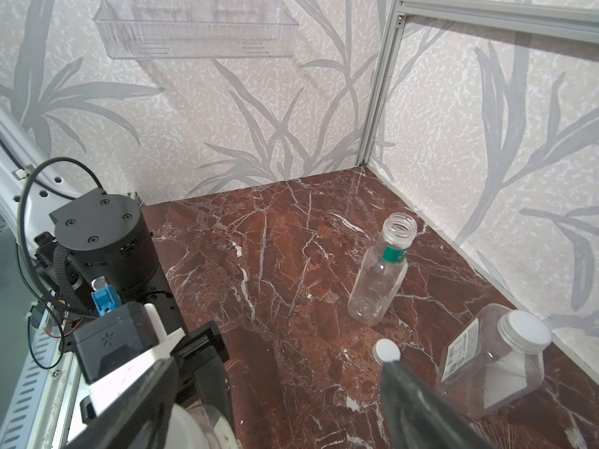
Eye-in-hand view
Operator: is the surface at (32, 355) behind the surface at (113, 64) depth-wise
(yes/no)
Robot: no
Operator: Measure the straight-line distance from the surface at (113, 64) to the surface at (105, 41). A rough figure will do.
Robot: Looks like 13 centimetres.
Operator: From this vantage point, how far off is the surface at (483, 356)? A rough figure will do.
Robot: Depth: 31 centimetres.
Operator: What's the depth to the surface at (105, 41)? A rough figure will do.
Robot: Around 40 centimetres.
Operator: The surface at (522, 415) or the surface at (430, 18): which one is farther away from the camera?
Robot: The surface at (430, 18).
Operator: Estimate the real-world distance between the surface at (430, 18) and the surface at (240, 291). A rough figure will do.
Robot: ~69 centimetres
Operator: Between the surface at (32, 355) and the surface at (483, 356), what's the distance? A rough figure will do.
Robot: Around 64 centimetres.
